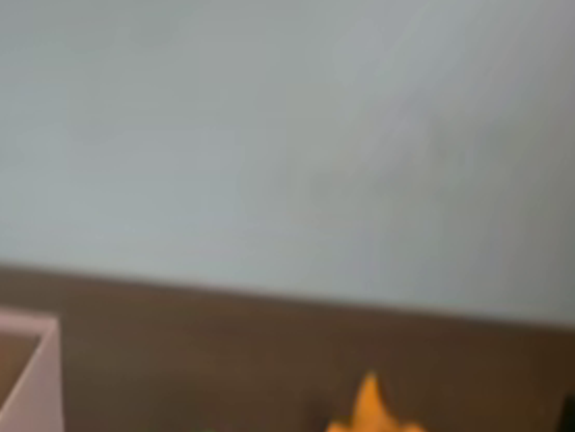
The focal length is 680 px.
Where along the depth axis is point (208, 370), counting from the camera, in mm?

567 millimeters

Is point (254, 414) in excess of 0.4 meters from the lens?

yes

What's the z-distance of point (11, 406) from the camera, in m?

0.355 meters

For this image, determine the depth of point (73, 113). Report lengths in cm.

63.0 centimeters

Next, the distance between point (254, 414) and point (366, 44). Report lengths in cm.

33.1 centimeters

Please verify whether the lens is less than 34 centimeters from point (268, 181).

no

